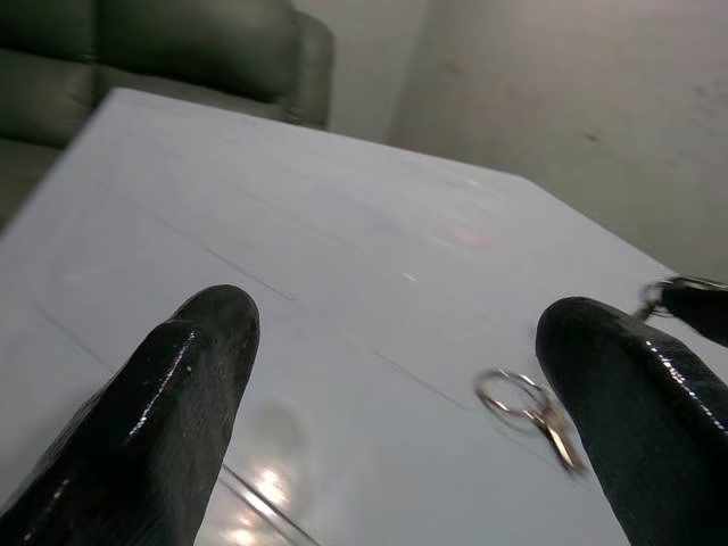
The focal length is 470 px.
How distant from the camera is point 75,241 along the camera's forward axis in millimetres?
280

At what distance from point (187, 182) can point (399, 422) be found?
0.997ft

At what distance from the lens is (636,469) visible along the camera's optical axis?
0.072 m

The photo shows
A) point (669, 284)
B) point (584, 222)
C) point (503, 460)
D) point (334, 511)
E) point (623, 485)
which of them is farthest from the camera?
point (584, 222)

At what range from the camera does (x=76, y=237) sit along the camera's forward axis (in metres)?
0.284

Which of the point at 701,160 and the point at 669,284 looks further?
the point at 701,160

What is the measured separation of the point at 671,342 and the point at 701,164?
3.247 ft

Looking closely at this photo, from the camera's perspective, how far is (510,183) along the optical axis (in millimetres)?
854

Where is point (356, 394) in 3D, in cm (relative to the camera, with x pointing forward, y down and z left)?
(23.6, 6.2, 0.7)

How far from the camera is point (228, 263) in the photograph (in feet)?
1.022

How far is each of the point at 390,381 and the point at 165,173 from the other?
299mm

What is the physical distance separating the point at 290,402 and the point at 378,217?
0.298 m

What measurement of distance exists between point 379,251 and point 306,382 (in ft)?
0.641

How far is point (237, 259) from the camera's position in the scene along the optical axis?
1.050 feet

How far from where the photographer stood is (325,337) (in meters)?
0.271

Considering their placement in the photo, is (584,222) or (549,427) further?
(584,222)

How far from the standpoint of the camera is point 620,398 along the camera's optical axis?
7.5cm

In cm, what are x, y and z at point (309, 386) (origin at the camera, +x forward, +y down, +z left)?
(23.0, 5.7, 3.0)

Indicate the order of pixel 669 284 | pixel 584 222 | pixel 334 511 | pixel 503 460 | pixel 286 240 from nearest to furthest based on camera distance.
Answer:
pixel 334 511
pixel 503 460
pixel 669 284
pixel 286 240
pixel 584 222

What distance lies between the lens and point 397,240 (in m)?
0.446

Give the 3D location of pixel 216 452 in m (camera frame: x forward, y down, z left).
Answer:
(0.081, 0.032, 0.027)

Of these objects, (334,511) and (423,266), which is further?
(423,266)

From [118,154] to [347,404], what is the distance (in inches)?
13.68
